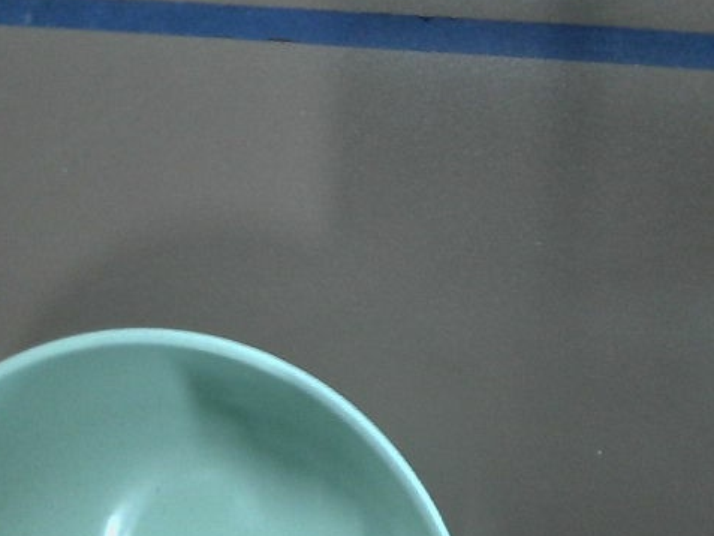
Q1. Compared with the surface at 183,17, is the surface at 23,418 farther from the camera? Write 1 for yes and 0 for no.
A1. 0

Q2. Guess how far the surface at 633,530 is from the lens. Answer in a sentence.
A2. Measured from the camera, the surface at 633,530 is 18 cm away.

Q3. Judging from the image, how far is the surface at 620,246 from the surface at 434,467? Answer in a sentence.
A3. The surface at 620,246 and the surface at 434,467 are 8 cm apart.

